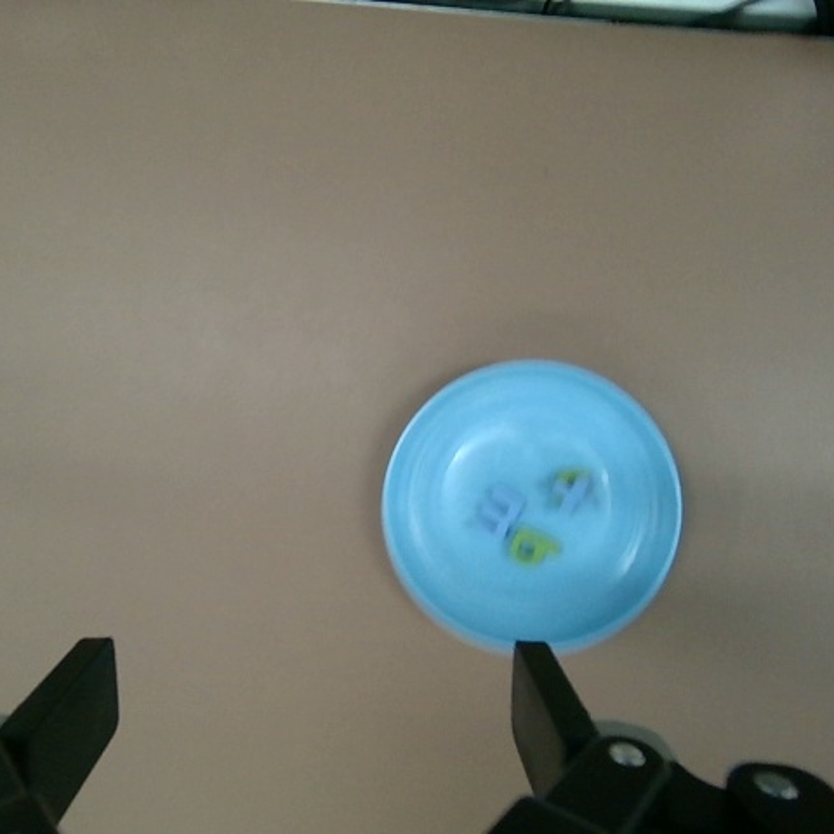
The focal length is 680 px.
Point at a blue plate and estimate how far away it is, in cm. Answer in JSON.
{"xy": [534, 503], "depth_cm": 47.9}
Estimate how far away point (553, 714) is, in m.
0.12
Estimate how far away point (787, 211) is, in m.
0.46
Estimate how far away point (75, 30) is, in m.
0.53
